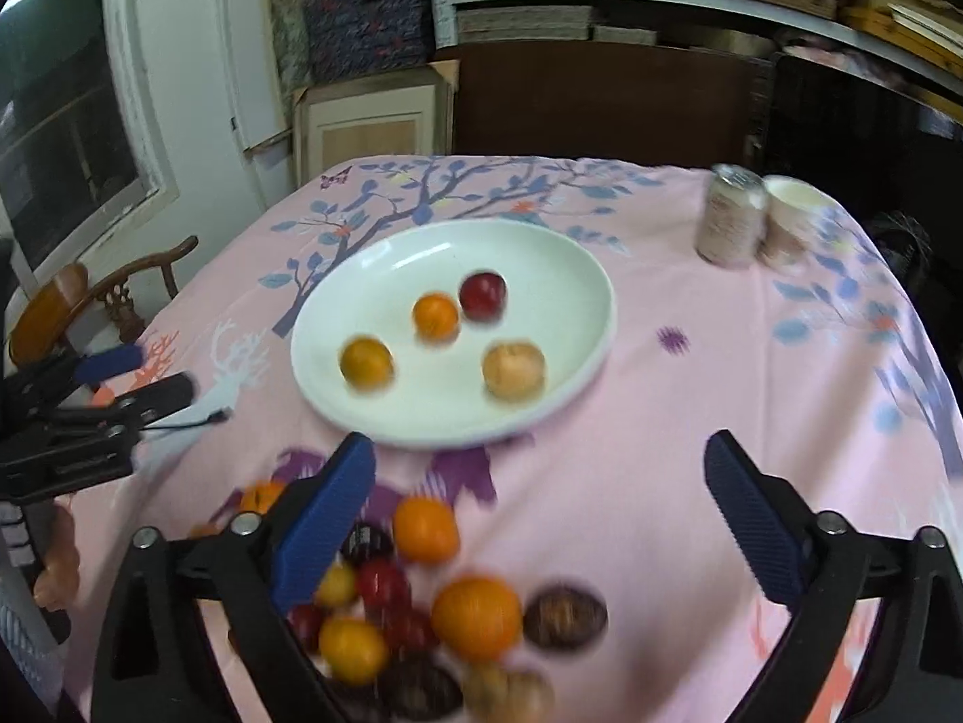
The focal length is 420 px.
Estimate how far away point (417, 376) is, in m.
0.296
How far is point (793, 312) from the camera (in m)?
0.341
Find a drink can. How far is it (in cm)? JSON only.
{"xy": [732, 224], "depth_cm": 36.4}
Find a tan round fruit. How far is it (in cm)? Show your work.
Pixel: (513, 369)
Edges: (483, 375), (544, 366)
Size in pixels = sqrt((544 - 483)^2 + (375 - 366)^2) = 62 px
True size ≈ 4.0 cm
Depth = focal length * true size / size in pixels = 420 * 4.0 / 62 = 27.1 cm
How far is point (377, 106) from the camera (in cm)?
111.4
